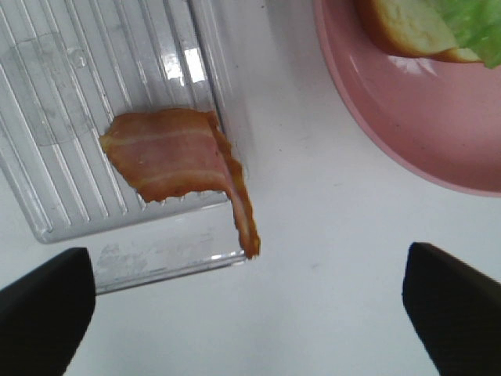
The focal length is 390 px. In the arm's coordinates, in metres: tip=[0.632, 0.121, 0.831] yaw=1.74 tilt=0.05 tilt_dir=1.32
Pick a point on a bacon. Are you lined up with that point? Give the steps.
Bacon: at (171, 153)
Going straight down, the gripper lands at: (246, 249)
Gap right in the picture ~ -0.035 m
Gap up in the picture ~ 0.007 m
Picture right, in the arm's axes = (cos(yaw), sin(yaw)) = (cos(1.74), sin(1.74)) = (-0.168, 0.986)
Picture up, in the arm's axes = (-sin(yaw), cos(yaw)) = (-0.986, -0.168)
Move = gap right * picture right + gap up * picture up = -0.035 * (-0.168, 0.986) + 0.007 * (-0.986, -0.168) = (-0.001, -0.036) m
Target = tip + move = (0.632, 0.121) + (-0.001, -0.036) = (0.631, 0.085) m
Distance to move = sqrt((-0.001)**2 + (-0.036)**2) = 0.036 m
Lined up (within 0.02 m)? 0.036 >= 0.02, so no
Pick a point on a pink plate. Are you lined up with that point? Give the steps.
Pink plate: at (430, 113)
Going straight down, the gripper lands at: (246, 249)
Gap right in the picture ~ 0.099 m
Gap up in the picture ~ 0.029 m
Picture right, in the arm's axes = (cos(yaw), sin(yaw)) = (cos(1.74), sin(1.74)) = (-0.168, 0.986)
Picture up, in the arm's axes = (-sin(yaw), cos(yaw)) = (-0.986, -0.168)
Move = gap right * picture right + gap up * picture up = 0.099 * (-0.168, 0.986) + 0.029 * (-0.986, -0.168) = (-0.045, 0.093) m
Target = tip + move = (0.632, 0.121) + (-0.045, 0.093) = (0.587, 0.214) m
Distance to move = sqrt((-0.045)**2 + 0.093**2) = 0.103 m
Lined up (within 0.02 m)? 0.103 >= 0.02, so no
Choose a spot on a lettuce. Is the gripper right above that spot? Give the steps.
Lettuce: at (473, 19)
Going straight down, the gripper lands at: (246, 249)
Gap right in the picture ~ 0.096 m
Gap up in the picture ~ 0.074 m
Picture right, in the arm's axes = (cos(yaw), sin(yaw)) = (cos(1.74), sin(1.74)) = (-0.168, 0.986)
Picture up, in the arm's axes = (-sin(yaw), cos(yaw)) = (-0.986, -0.168)
Move = gap right * picture right + gap up * picture up = 0.096 * (-0.168, 0.986) + 0.074 * (-0.986, -0.168) = (-0.089, 0.082) m
Target = tip + move = (0.632, 0.121) + (-0.089, 0.082) = (0.543, 0.203) m
Distance to move = sqrt((-0.089)**2 + 0.082**2) = 0.121 m
Lined up (within 0.02 m)? 0.121 >= 0.02, so no
